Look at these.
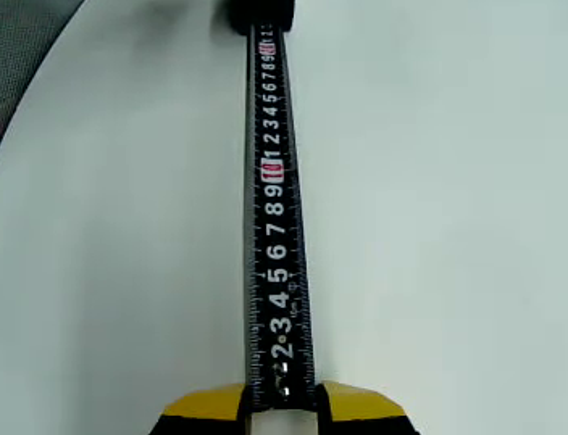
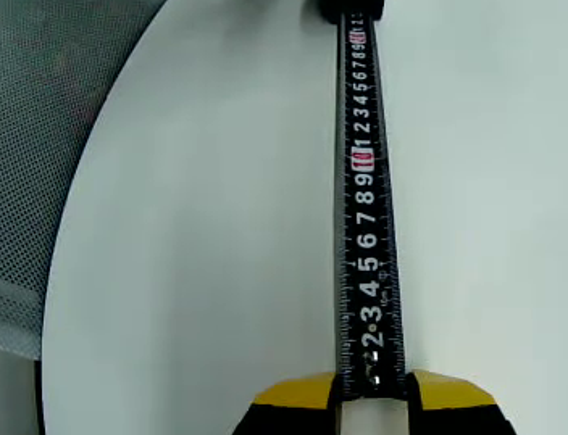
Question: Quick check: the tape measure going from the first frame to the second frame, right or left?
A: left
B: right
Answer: B

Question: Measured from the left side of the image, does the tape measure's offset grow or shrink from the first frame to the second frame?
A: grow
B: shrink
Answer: A

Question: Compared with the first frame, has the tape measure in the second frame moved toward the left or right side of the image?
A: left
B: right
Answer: B

